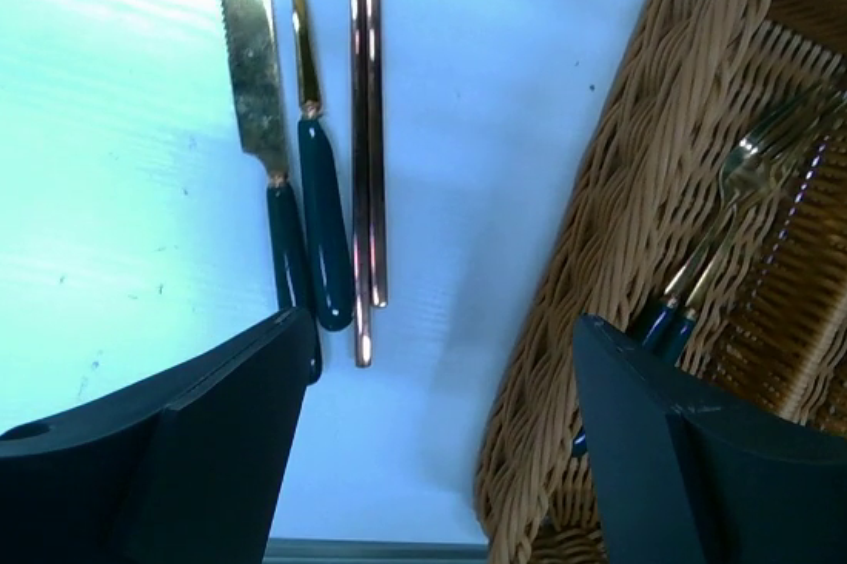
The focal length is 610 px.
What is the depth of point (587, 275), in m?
0.23
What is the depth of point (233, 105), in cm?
20.8
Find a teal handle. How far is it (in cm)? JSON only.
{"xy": [330, 259], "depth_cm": 22.7}
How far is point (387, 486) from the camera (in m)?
0.28
